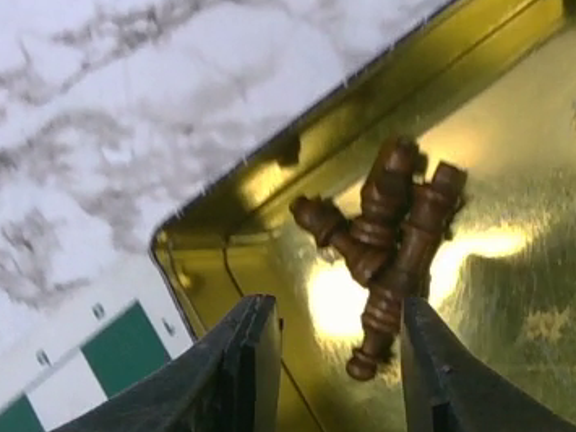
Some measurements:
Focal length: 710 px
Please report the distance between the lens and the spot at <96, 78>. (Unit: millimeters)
It's roughly 317 millimeters from the lens.
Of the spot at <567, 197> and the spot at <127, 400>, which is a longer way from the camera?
I think the spot at <567, 197>.
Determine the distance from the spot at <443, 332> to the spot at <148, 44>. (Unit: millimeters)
That's roughly 227 millimeters.
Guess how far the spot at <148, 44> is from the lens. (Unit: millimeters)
306 millimeters.
